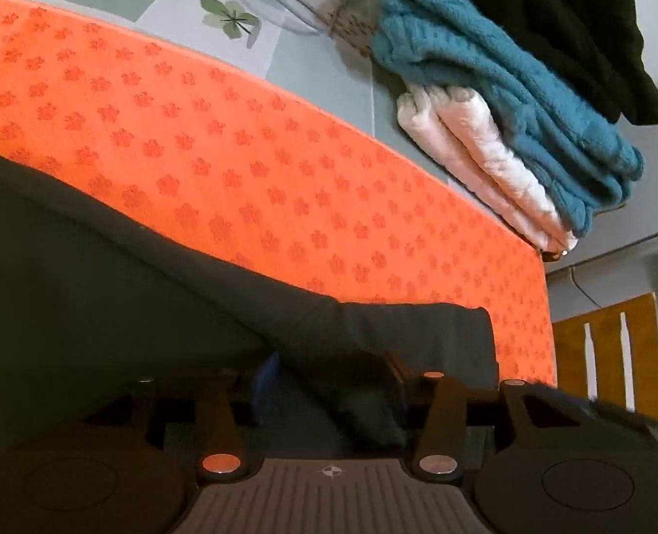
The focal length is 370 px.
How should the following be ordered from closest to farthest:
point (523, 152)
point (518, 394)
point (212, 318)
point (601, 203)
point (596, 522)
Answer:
point (596, 522)
point (518, 394)
point (212, 318)
point (523, 152)
point (601, 203)

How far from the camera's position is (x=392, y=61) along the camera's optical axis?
0.274 meters

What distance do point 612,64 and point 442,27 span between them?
17.2cm

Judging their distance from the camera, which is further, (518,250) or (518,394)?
(518,250)

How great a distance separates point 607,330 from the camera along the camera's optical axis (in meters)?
0.787

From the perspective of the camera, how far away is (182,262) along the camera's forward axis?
0.148 metres

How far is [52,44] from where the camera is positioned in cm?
13.6

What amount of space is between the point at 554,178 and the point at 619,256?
2.772ft

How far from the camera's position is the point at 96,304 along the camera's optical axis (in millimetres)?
127

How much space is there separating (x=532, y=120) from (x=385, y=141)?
5.19 inches

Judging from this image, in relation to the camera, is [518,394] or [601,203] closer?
[518,394]

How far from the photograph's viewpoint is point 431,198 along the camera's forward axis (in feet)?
0.984

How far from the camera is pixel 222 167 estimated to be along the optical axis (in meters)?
0.187

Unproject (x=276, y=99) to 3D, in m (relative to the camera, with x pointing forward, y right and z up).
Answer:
(0.226, -0.035, 0.111)

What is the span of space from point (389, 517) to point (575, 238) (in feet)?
1.433

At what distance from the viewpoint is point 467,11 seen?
0.746 ft

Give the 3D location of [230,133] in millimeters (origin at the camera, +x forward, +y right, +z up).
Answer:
(196, -56, 76)
